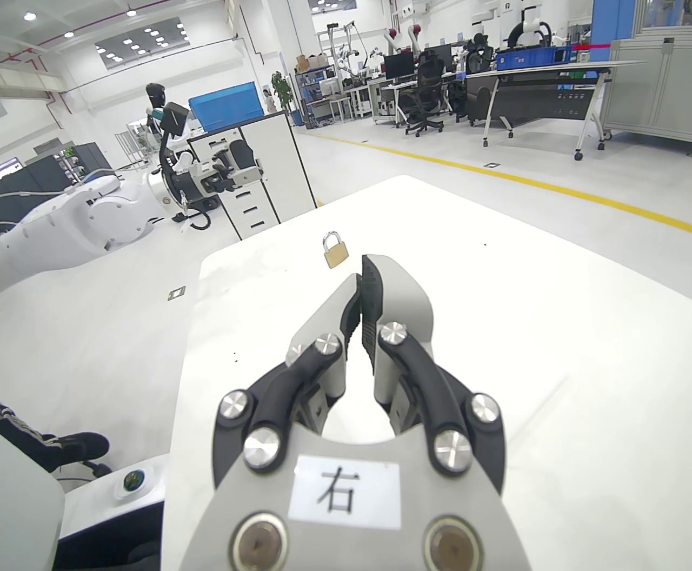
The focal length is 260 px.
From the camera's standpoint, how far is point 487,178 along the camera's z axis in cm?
213.9

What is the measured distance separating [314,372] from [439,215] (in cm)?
49.3

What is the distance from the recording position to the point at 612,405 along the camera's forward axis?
0.19m

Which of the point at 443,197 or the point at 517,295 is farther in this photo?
the point at 443,197

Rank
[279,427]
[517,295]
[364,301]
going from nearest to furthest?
[279,427] → [364,301] → [517,295]

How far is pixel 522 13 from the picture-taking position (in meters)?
2.57

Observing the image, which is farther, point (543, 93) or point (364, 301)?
point (543, 93)

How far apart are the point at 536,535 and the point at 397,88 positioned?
4.65 meters

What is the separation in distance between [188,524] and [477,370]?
30.1 cm

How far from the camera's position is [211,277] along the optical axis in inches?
22.81

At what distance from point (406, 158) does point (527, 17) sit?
1963mm

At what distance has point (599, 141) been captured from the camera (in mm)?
2036

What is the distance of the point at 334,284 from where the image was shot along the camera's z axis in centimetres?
42.2

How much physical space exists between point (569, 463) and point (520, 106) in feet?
10.71

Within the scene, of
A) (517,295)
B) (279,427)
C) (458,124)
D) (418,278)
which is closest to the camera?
(279,427)

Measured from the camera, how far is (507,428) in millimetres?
203

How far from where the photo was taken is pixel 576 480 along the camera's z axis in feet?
0.53

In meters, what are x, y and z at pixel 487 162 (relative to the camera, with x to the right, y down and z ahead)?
(1.353, -1.019, 2.412)

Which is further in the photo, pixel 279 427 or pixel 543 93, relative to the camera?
pixel 543 93

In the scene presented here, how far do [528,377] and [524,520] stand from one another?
0.11m

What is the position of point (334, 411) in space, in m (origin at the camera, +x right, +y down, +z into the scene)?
(-0.009, 0.141, 0.257)

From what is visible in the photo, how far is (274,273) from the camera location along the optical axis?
50.7 cm

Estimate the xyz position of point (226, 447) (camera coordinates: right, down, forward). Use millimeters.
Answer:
(-28, 43, 60)
